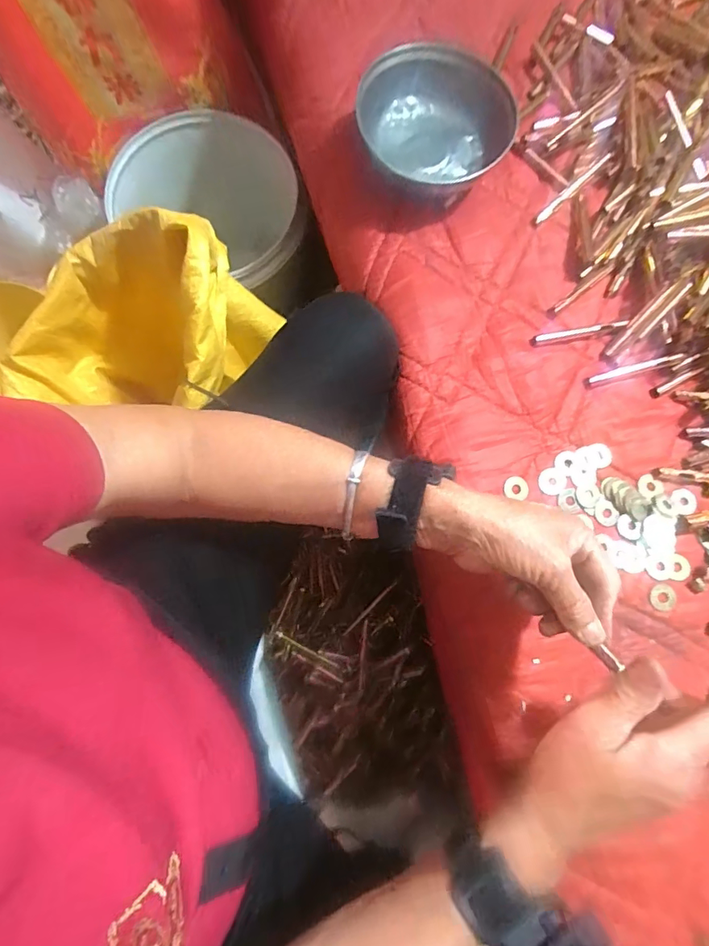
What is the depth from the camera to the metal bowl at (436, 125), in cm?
44.7
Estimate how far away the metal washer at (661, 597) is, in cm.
40.0
